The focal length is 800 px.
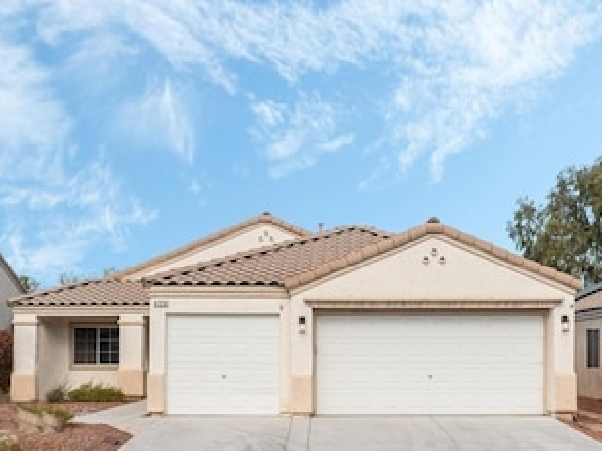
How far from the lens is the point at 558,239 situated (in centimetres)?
4198

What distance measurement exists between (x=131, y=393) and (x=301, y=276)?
27.0 ft

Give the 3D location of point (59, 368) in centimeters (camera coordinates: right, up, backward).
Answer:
(-727, -430, -2340)

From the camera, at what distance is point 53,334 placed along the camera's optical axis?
23298 millimetres

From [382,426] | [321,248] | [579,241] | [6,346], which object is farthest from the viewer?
[579,241]

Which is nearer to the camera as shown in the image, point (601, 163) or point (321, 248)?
point (321, 248)

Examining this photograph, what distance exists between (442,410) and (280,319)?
4023 millimetres

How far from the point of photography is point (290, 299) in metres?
17.3

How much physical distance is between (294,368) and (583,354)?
14.8 metres

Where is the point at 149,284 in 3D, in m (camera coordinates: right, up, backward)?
(-3.30, -1.28, -17.11)

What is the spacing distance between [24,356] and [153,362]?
708 cm

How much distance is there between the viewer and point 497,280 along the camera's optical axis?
693 inches

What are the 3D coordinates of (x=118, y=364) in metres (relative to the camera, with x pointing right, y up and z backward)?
(-5.55, -4.22, -23.68)

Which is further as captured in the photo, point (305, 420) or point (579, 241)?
point (579, 241)

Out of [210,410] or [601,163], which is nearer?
[210,410]

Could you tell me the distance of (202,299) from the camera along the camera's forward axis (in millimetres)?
17276

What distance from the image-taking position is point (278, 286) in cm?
1739

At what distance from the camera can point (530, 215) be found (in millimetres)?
44972

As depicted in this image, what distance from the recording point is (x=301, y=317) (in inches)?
678

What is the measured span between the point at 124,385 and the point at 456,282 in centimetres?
1066

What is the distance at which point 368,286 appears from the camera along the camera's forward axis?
1749cm

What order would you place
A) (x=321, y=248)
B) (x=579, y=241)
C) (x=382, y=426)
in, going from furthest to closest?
(x=579, y=241)
(x=321, y=248)
(x=382, y=426)

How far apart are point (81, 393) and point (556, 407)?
1266 centimetres
